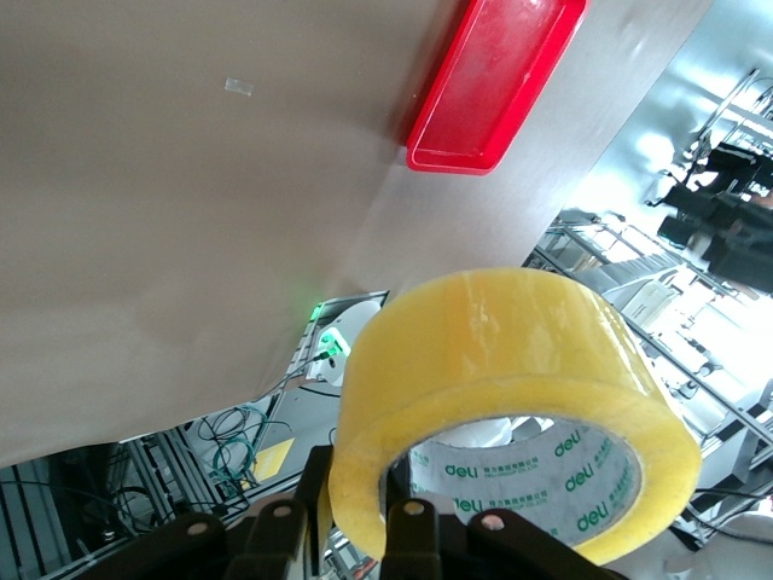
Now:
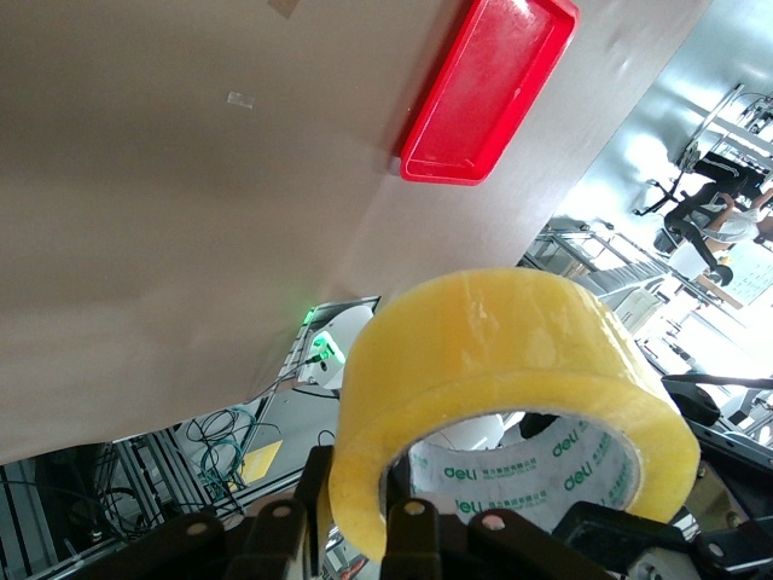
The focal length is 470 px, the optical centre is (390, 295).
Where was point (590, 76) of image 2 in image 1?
[601, 60]
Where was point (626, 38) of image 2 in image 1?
[639, 18]
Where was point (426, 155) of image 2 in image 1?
[433, 143]
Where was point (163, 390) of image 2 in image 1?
[169, 389]
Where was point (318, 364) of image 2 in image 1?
[326, 361]
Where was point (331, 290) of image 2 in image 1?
[338, 285]
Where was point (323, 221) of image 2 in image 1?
[328, 214]
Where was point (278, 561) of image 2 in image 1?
on the gripper
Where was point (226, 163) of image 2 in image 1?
[226, 154]
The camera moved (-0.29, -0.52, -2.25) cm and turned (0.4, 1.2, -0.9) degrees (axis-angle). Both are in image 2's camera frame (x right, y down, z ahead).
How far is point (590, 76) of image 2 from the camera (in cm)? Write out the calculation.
Match in image 1: (601, 60)
Lens distortion: small
With the camera's turn undone = (601, 60) rotated by (-0.4, -1.2, 0.9) degrees = (592, 69)
Parallax in y = 69 - 76 = -7 px, too small to triangulate
Depth: about 100.5 cm
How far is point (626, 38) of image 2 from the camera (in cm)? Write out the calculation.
Match in image 1: (639, 18)
Lens distortion: small
With the camera's turn undone = (639, 18) rotated by (-0.4, -1.2, 0.9) degrees = (630, 29)
Parallax in y = 29 - 38 = -9 px, too small to triangulate
Depth: about 99.0 cm
